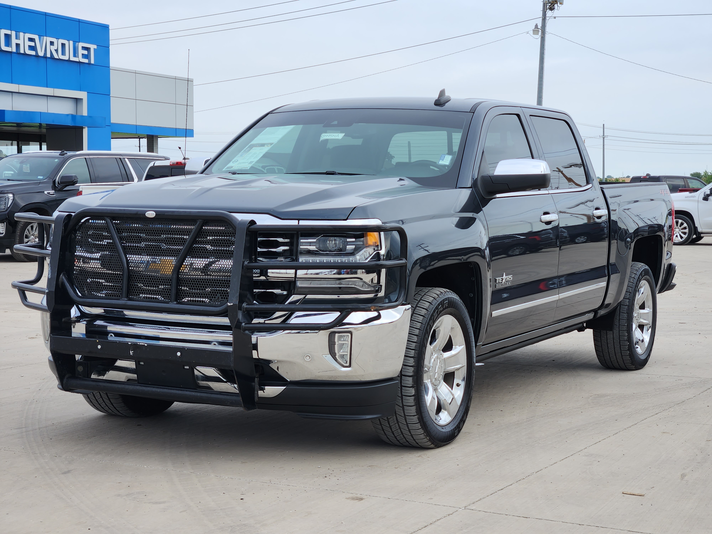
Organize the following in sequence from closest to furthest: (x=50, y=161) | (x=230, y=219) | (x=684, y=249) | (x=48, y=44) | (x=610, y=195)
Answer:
(x=230, y=219)
(x=610, y=195)
(x=50, y=161)
(x=684, y=249)
(x=48, y=44)

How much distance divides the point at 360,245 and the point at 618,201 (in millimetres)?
3472

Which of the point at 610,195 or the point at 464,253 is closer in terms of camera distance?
the point at 464,253

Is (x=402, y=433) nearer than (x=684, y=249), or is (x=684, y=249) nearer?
(x=402, y=433)

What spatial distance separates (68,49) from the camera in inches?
1362

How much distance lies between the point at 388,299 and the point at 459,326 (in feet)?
2.74

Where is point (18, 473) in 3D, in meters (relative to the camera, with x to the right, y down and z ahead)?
(-1.61, 0.99, 4.26)

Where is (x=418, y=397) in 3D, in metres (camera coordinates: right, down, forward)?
(0.31, 0.65, 4.45)

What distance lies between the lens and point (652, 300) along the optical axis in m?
7.59

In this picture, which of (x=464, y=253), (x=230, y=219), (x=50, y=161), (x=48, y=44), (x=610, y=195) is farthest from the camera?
(x=48, y=44)

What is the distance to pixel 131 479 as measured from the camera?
4152 mm

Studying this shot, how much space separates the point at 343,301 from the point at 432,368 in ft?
2.76

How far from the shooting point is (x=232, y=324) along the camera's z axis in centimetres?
403

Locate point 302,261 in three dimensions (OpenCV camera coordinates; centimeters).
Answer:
(-24, -3, 408)

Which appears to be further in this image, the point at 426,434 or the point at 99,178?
the point at 99,178

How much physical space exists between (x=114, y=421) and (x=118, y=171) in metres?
11.7

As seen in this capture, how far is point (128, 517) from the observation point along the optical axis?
3.64 meters

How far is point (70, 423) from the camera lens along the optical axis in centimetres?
528

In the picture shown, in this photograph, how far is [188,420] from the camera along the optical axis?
5.41 m

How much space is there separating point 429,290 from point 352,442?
3.12 ft

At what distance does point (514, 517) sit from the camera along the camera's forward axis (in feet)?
12.0

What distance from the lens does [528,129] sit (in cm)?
613

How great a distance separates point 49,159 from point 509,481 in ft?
45.2
